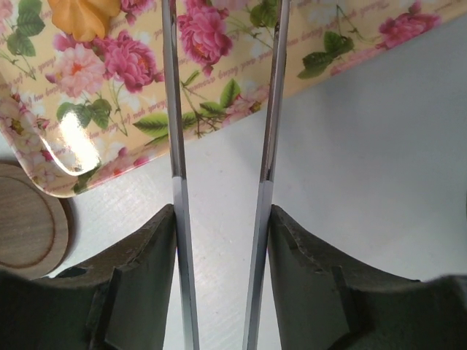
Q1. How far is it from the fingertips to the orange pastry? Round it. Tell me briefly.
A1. Roughly 14 cm.

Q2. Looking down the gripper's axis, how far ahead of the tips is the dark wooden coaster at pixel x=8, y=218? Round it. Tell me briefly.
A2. Roughly 3 cm.

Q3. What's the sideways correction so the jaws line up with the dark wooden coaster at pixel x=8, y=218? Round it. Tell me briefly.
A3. 15 cm to the left, more or less.

